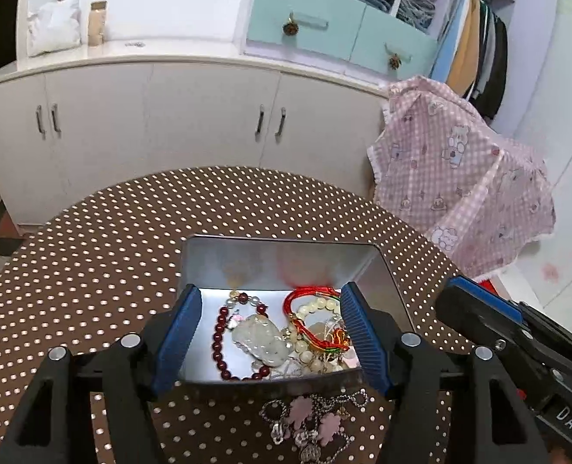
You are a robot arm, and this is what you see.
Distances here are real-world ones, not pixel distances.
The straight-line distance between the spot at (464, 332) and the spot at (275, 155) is 845 millimetres.
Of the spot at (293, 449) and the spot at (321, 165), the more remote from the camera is the spot at (321, 165).
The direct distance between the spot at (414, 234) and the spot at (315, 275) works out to 197 millimetres.
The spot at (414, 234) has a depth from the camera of 334 millimetres.
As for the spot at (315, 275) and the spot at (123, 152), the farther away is the spot at (123, 152).
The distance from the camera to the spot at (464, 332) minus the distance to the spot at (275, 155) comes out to -780 millimetres.
